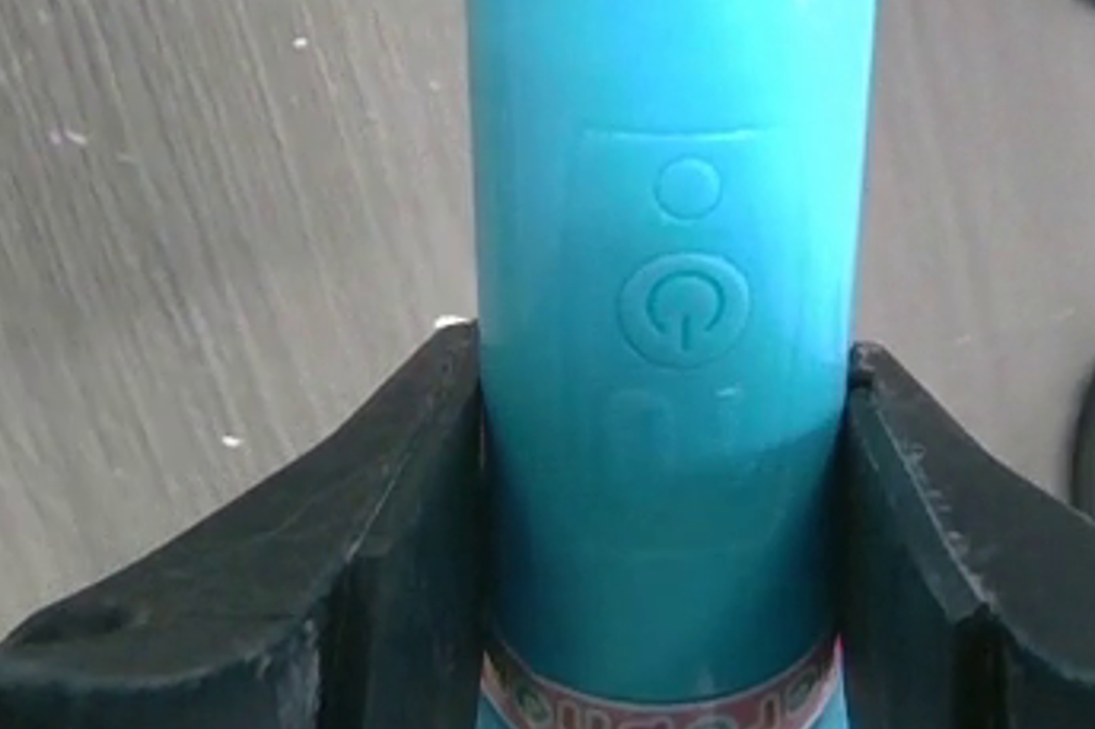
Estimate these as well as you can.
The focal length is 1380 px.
**From this photo, how wide is the moulded power symbol @ (685, 294)? Report lengths in cm.**
1.1 cm

